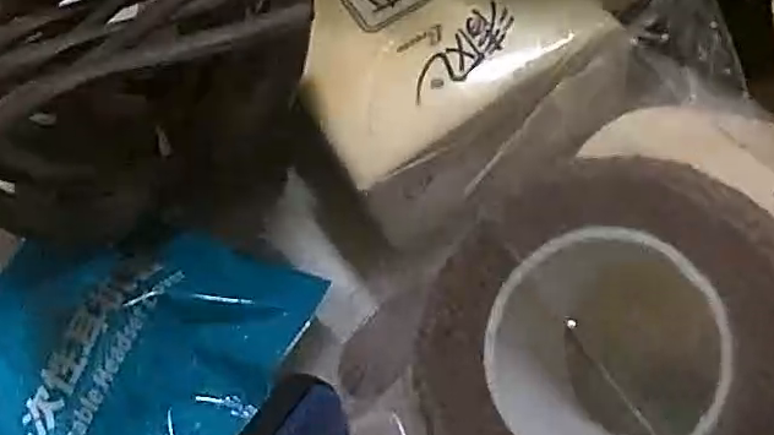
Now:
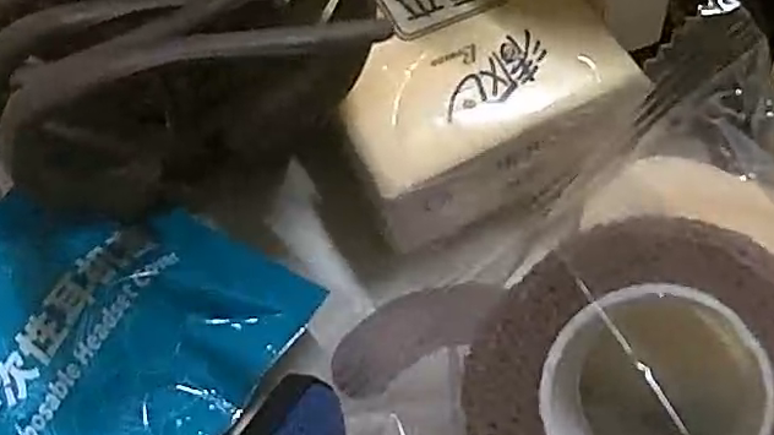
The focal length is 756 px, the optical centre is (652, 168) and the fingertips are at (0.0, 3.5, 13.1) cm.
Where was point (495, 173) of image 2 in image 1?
[473, 150]
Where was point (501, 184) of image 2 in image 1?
[482, 160]
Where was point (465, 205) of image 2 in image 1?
[447, 186]
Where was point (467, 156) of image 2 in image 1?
[438, 135]
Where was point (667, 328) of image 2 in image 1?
[632, 278]
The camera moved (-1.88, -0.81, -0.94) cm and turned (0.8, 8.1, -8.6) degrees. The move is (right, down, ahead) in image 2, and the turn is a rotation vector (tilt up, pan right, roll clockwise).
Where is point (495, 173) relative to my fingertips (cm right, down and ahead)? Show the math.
In image 1: (473, 150)
Lens distortion: small
Without the rotation = (473, 150) rotated by (-0.8, -8.1, 8.6) degrees = (360, 124)
Disparity in x = 360 - 495 = -135 px
Pixels from centre = 360 - 652 = -292 px
Depth = (focal length · move right - pixels from centre · move ahead) / disparity = (756 · (-1.88) - (-292) · (-0.94)) / (-135) = (-1421.28 - 274.48) / (-135) = -1695.76 / (-135) = 12.6 cm
Right of the camera = (x - centre x) · depth / focal length = (495 - 652) · 12.6 / 756 = -2.6 cm
Down from the camera = (y - centre y) · depth / focal length = (173 - 168) · 12.6 / 756 = 0.1 cm
From the fingertips = (right, down, depth) - fingertips = (-2.6, 0.1, 12.6) - (0.0, 3.5, 13.1) = (-2.6, -3.4, -0.5) cm
Is that point where the fingertips would close? no
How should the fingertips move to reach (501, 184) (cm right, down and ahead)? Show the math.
In image 1: (482, 160)
Lens distortion: small
Without the rotation = (482, 160) rotated by (-0.8, -8.1, 8.6) degrees = (368, 136)
Disparity in x = 368 - 501 = -133 px
Pixels from centre = 368 - 652 = -284 px
Depth = (focal length · move right - pixels from centre · move ahead) / disparity = (756 · (-1.88) - (-284) · (-0.94)) / (-133) = (-1421.28 - 266.96) / (-133) = -1688.24 / (-133) = 12.7 cm
Right of the camera = (x - centre x) · depth / focal length = (501 - 652) · 12.7 / 756 = -2.5 cm
Down from the camera = (y - centre y) · depth / focal length = (184 - 168) · 12.7 / 756 = 0.3 cm
From the fingertips = (right, down, depth) - fingertips = (-2.5, 0.3, 12.7) - (0.0, 3.5, 13.1) = (-2.5, -3.2, -0.4) cm
Is that point where the fingertips would close? no
